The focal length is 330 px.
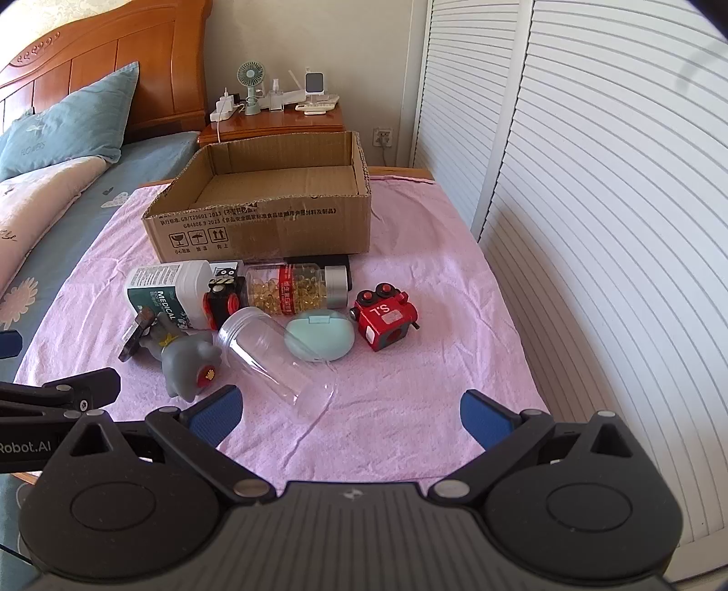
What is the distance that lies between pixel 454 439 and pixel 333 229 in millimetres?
235

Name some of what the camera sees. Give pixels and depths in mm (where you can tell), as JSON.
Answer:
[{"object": "clear plastic jar", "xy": [273, 359]}, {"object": "open brown cardboard box", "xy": [273, 218], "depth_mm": 331}, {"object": "pink cloth", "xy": [432, 282], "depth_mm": 358}]

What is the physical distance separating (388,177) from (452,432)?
0.426 meters

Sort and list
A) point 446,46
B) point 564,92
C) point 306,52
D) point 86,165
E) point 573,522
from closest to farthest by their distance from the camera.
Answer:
point 573,522
point 564,92
point 86,165
point 446,46
point 306,52

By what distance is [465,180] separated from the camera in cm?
89.6

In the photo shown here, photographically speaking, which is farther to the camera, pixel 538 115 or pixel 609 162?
pixel 538 115

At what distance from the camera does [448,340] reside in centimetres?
30.3

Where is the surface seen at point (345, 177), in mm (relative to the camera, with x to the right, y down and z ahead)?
(-9, -205, 492)

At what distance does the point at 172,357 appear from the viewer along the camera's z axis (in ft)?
0.772

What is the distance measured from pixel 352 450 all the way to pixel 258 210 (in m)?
0.240

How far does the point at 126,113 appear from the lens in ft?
2.773

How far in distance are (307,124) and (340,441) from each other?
98.7 cm

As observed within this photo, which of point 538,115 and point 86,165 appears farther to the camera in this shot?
point 86,165

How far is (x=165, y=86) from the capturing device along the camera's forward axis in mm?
890

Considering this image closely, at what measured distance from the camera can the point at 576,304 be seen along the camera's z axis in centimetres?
44.1

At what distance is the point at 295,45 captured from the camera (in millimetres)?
1014

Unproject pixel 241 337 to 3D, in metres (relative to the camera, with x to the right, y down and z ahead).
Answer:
(-0.083, 0.020, 0.247)

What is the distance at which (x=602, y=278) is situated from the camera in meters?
0.378
